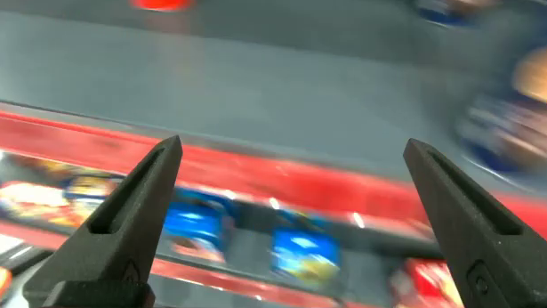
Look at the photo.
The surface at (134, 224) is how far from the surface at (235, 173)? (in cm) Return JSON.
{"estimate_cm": 17.3}
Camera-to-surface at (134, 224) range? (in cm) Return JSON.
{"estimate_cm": 7.9}
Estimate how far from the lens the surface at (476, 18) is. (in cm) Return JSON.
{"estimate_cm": 34.6}
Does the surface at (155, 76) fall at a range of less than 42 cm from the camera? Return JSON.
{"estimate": true}
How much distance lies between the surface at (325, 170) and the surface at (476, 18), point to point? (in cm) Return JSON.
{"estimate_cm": 29.0}
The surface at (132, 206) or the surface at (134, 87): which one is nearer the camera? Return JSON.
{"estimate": "surface at (132, 206)"}
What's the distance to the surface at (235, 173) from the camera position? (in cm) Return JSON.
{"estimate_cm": 25.3}
